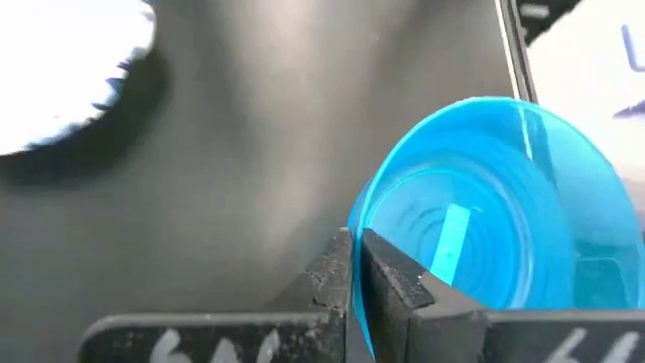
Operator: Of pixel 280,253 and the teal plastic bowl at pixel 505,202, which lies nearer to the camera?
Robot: The teal plastic bowl at pixel 505,202.
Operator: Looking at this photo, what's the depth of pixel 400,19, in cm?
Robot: 32cm.
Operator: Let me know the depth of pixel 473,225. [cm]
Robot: 16cm.
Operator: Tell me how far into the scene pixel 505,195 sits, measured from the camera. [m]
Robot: 0.15m.
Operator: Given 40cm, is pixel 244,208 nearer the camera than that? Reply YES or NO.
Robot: YES.
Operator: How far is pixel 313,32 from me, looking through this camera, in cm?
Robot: 30cm.
